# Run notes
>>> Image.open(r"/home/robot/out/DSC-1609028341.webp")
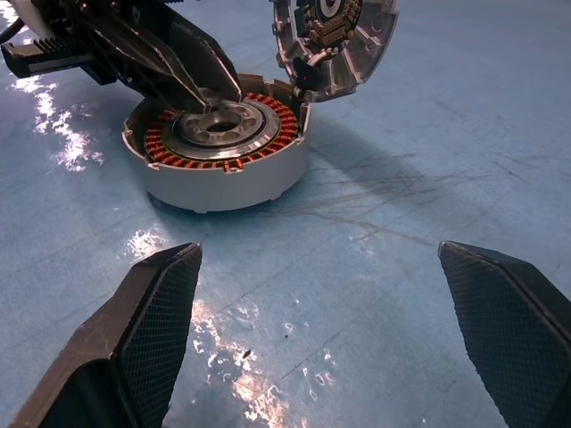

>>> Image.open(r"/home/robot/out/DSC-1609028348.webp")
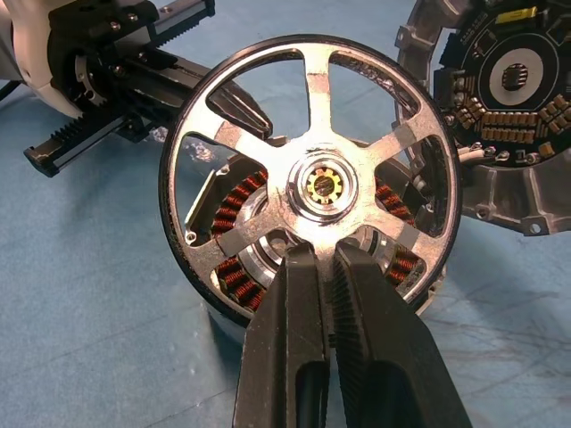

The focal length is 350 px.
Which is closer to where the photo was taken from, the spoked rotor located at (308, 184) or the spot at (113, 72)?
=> the spoked rotor located at (308, 184)
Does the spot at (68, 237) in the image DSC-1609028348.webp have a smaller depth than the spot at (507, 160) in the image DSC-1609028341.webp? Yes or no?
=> yes
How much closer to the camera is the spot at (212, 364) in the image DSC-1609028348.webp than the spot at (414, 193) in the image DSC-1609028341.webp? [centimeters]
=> 5.4 centimetres
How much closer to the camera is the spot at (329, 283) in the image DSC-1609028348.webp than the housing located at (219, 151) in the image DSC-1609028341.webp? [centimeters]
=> 8.0 centimetres
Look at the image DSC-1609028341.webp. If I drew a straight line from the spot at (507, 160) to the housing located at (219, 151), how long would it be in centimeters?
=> 16.6 centimetres
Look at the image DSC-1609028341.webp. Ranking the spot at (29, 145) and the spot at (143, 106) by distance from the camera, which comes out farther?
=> the spot at (29, 145)
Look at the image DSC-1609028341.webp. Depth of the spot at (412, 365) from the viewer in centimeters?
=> 12.7 centimetres
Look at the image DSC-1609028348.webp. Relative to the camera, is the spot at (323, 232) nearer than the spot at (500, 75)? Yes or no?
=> yes
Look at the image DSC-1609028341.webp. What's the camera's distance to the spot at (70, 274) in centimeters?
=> 15.7 centimetres
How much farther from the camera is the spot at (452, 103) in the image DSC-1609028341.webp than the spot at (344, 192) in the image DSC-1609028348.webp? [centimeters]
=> 15.7 centimetres
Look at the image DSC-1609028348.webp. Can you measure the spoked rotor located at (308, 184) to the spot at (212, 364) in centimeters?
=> 8.4 centimetres
